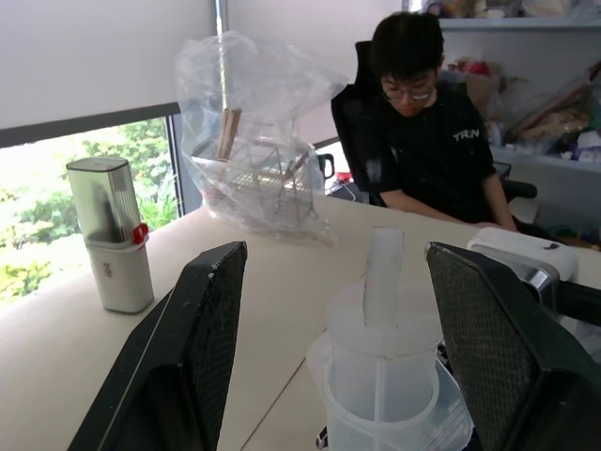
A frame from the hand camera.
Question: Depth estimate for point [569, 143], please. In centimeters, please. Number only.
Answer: 137.2

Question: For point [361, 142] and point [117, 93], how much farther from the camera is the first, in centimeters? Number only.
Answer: 25.7

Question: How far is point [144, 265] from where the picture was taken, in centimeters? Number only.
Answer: 44.4

